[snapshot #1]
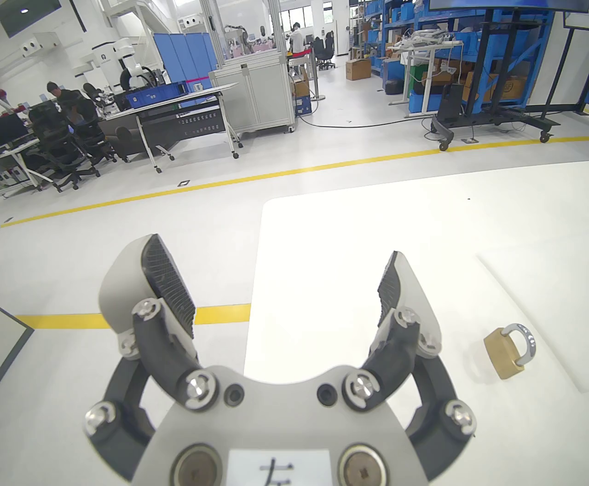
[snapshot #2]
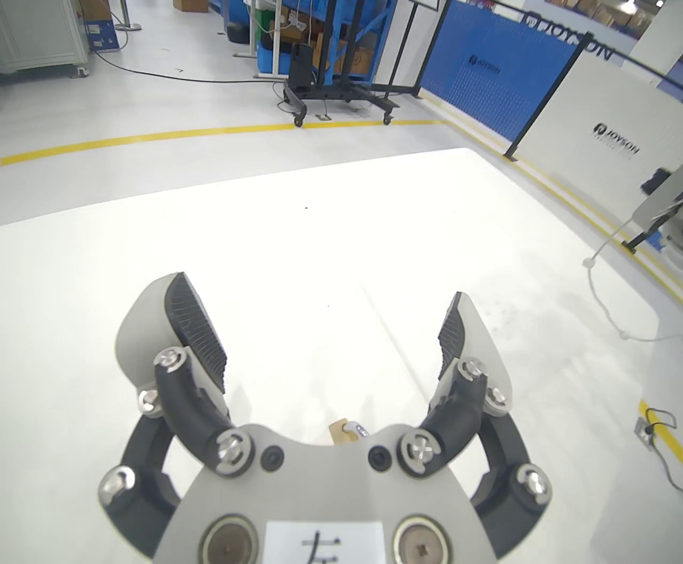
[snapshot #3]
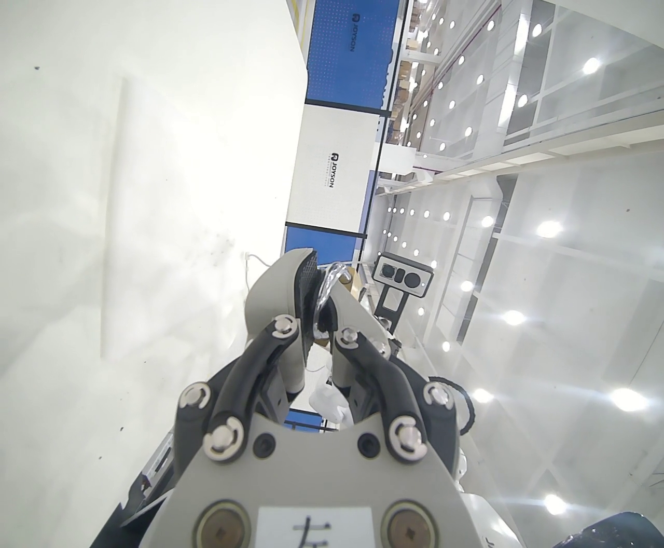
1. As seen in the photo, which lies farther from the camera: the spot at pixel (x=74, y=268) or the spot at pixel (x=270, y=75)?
the spot at pixel (x=270, y=75)
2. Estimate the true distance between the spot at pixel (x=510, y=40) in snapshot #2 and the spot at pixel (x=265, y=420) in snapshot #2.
3.50 metres
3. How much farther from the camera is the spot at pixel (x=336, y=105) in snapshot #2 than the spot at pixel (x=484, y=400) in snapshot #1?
2.21 metres
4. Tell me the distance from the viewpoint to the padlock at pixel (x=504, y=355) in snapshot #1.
0.21 metres
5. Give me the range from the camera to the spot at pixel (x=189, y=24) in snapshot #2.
3.21 metres
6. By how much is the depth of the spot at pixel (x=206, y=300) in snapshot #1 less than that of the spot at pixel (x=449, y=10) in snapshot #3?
6.65 metres
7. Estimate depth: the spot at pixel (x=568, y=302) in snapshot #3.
4.94 metres
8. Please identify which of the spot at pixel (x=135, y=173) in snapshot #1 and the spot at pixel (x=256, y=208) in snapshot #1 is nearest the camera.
the spot at pixel (x=256, y=208) in snapshot #1
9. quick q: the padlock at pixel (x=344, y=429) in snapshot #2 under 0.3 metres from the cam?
yes
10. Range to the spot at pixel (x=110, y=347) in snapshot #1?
1.17 metres
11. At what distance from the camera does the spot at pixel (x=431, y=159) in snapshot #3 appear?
8.80 metres
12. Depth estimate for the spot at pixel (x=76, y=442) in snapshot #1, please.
0.86 metres
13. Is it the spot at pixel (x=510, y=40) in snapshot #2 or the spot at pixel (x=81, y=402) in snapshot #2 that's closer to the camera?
the spot at pixel (x=81, y=402) in snapshot #2
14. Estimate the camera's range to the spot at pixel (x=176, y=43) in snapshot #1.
5.34 metres
